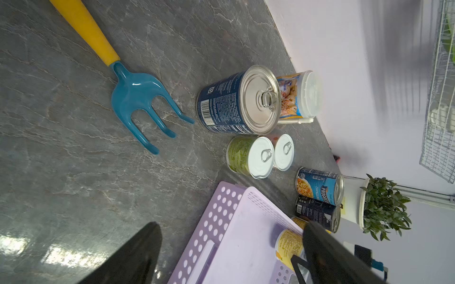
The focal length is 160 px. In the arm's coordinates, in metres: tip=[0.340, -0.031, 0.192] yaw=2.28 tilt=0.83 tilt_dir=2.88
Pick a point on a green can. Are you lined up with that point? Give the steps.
Green can: pixel (250, 152)
Going straight down, the gripper lands at: (146, 174)
Offset right in the picture ≈ 0.147 m
Offset up in the picture ≈ 0.024 m
Picture right, in the arm's axes = (cos(yaw), sin(yaw)) = (cos(2.28), sin(2.28)) = (-0.651, 0.759)
Picture up, in the arm's axes = (-sin(yaw), cos(yaw)) = (-0.759, -0.651)
Move = offset right · picture right + offset up · picture up = 0.147 · (-0.651, 0.759) + 0.024 · (-0.759, -0.651) = (-0.114, 0.096) m
Goal = tip + move = (0.340, -0.031) + (-0.114, 0.096) = (0.226, 0.065) m
Distance to move = √((-0.114)² + 0.096²) = 0.149 m
Lined up (within 0.02 m)? 0.149 ≥ 0.02, so no
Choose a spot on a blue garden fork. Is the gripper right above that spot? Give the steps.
Blue garden fork: pixel (138, 87)
Going straight down, the gripper lands at: (146, 174)
Offset right in the picture ≈ -0.011 m
Offset up in the picture ≈ 0.111 m
Picture right, in the arm's axes = (cos(yaw), sin(yaw)) = (cos(2.28), sin(2.28)) = (-0.651, 0.759)
Picture up, in the arm's axes = (-sin(yaw), cos(yaw)) = (-0.759, -0.651)
Move = offset right · picture right + offset up · picture up = -0.011 · (-0.651, 0.759) + 0.111 · (-0.759, -0.651) = (-0.077, -0.081) m
Goal = tip + move = (0.340, -0.031) + (-0.077, -0.081) = (0.263, -0.112) m
Distance to move = √((-0.077)² + (-0.081)²) = 0.112 m
Lined up (within 0.02 m)? 0.112 ≥ 0.02, so no
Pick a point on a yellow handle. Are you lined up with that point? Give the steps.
Yellow handle: pixel (71, 9)
Going straight down, the gripper lands at: (146, 174)
Offset right in the picture ≈ -0.071 m
Offset up in the picture ≈ 0.171 m
Picture right, in the arm's axes = (cos(yaw), sin(yaw)) = (cos(2.28), sin(2.28)) = (-0.651, 0.759)
Picture up, in the arm's axes = (-sin(yaw), cos(yaw)) = (-0.759, -0.651)
Move = offset right · picture right + offset up · picture up = -0.071 · (-0.651, 0.759) + 0.171 · (-0.759, -0.651) = (-0.084, -0.165) m
Goal = tip + move = (0.340, -0.031) + (-0.084, -0.165) = (0.256, -0.196) m
Distance to move = √((-0.084)² + (-0.165)²) = 0.185 m
Lined up (within 0.02 m)? 0.185 ≥ 0.02, so no
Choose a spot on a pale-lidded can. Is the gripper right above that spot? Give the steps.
Pale-lidded can: pixel (239, 103)
Going straight down, the gripper lands at: (146, 174)
Offset right in the picture ≈ 0.076 m
Offset up in the picture ≈ 0.088 m
Picture right, in the arm's axes = (cos(yaw), sin(yaw)) = (cos(2.28), sin(2.28)) = (-0.651, 0.759)
Picture up, in the arm's axes = (-sin(yaw), cos(yaw)) = (-0.759, -0.651)
Move = offset right · picture right + offset up · picture up = 0.076 · (-0.651, 0.759) + 0.088 · (-0.759, -0.651) = (-0.116, 0.000) m
Goal = tip + move = (0.340, -0.031) + (-0.116, 0.000) = (0.224, -0.031) m
Distance to move = √((-0.116)² + 0.000²) = 0.116 m
Lined up (within 0.02 m)? 0.116 ≥ 0.02, so no
